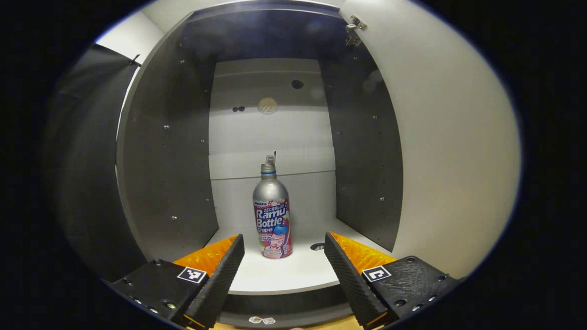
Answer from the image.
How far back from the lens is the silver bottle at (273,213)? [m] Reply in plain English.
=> In this image, the depth of the silver bottle at (273,213) is roughly 0.227m.
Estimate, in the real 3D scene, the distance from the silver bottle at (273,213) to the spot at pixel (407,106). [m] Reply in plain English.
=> The 3D distance between the silver bottle at (273,213) and the spot at pixel (407,106) comes to 0.253m.
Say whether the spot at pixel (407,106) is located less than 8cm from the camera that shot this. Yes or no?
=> no
